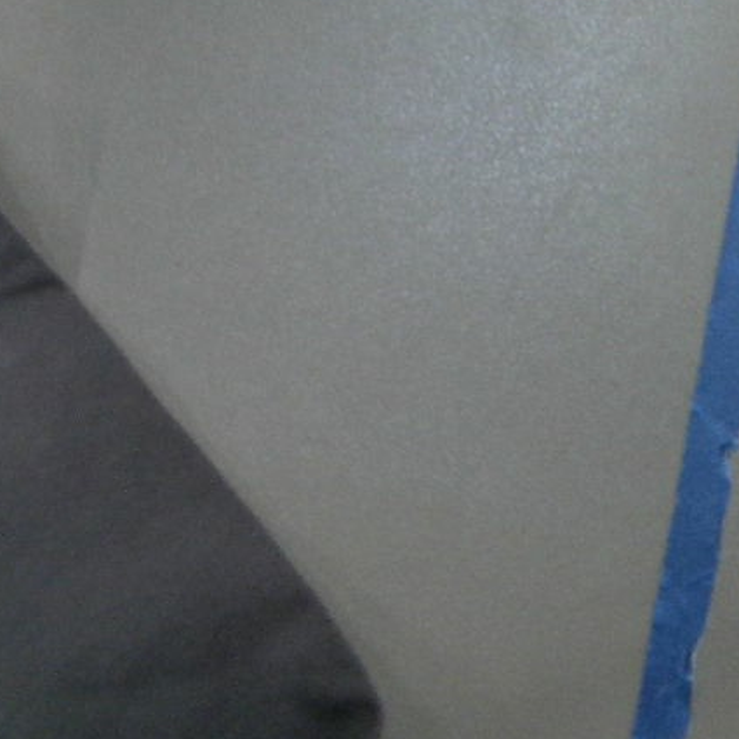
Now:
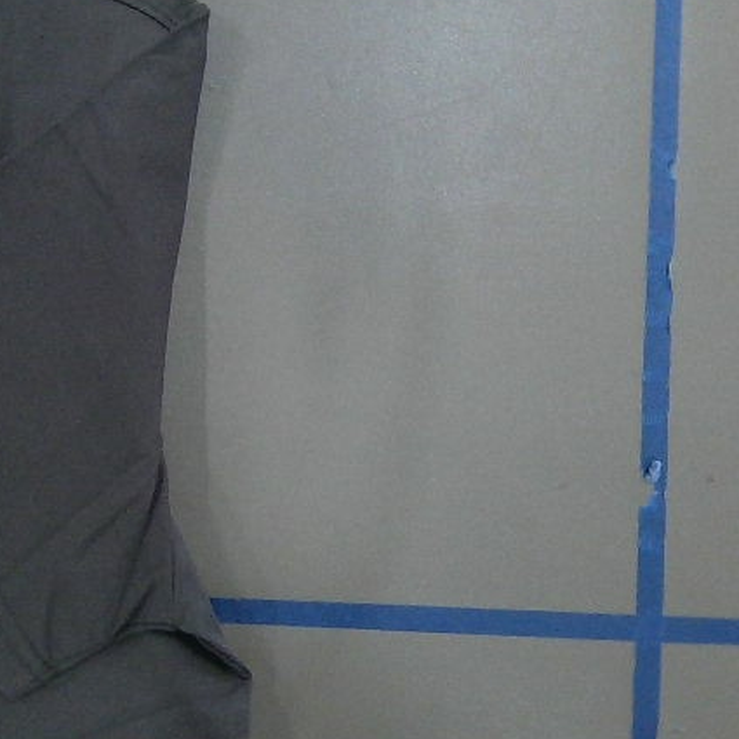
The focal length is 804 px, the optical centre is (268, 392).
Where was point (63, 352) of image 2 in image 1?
out of view
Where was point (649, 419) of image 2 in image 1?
out of view
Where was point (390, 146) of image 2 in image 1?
[196, 318]
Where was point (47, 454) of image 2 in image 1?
out of view
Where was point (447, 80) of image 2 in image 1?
[324, 213]
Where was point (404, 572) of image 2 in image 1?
out of view
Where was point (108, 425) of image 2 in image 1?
out of view
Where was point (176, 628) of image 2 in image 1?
out of view
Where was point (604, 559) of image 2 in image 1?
out of view
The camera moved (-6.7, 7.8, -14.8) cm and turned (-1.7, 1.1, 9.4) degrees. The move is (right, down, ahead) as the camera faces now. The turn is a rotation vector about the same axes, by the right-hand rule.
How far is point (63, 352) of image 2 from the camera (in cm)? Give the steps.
In image 1: out of view, so can't triangulate
Depth by eye ≈ 30.9 cm
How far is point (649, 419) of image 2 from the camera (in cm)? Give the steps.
In image 1: out of view, so can't triangulate
Depth by eye ≈ 30.2 cm
